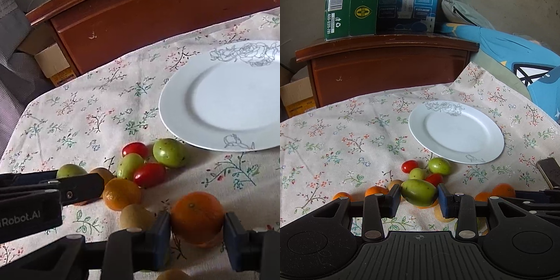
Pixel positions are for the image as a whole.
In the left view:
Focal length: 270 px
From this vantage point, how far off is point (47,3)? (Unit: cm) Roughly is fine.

Point (47,3) sits about 41 cm away.

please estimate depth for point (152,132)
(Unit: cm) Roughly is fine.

That's 31 cm.

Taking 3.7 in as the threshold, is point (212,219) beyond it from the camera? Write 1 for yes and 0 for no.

1

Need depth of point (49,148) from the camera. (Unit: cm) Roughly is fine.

I'd estimate 39 cm.

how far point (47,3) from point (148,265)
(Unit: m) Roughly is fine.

About 0.45 m.

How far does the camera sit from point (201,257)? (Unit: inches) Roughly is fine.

It's about 7 in away.

